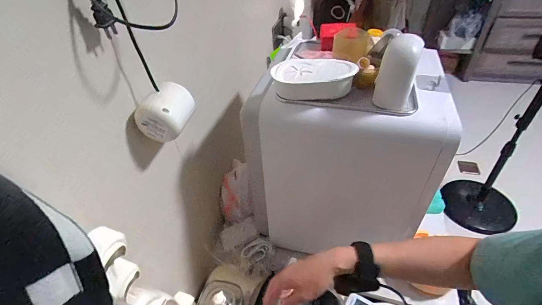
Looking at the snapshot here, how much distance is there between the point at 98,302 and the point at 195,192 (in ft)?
1.60

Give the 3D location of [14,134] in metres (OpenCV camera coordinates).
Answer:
(-0.455, -0.032, 0.513)

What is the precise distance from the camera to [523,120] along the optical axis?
1.28 meters

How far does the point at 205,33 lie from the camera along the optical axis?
87.6 centimetres

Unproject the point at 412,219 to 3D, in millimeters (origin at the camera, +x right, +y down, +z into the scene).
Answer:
(280, 132, 569)

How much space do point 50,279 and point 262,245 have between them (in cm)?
50.7

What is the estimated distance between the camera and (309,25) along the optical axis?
1.11 meters

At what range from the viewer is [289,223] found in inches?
25.68

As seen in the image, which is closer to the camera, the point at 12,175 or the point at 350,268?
the point at 350,268

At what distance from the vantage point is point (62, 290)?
243mm

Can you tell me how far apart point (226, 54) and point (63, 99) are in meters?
0.52

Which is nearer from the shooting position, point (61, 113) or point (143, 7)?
point (143, 7)

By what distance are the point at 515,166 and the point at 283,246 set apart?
1333 millimetres

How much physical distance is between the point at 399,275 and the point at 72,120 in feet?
2.04

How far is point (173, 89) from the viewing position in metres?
0.43

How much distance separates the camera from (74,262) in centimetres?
25.0

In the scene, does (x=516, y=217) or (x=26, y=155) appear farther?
(x=516, y=217)

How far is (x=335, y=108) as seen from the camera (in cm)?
46.5

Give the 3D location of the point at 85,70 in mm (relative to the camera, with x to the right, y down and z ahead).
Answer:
(-229, -101, 357)

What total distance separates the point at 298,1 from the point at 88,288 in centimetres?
100.7

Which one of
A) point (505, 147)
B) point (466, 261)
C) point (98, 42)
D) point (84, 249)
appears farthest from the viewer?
point (505, 147)

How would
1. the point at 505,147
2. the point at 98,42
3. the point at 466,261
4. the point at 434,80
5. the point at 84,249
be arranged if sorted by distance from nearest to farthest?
1. the point at 84,249
2. the point at 98,42
3. the point at 466,261
4. the point at 434,80
5. the point at 505,147

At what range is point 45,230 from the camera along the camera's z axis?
223 millimetres
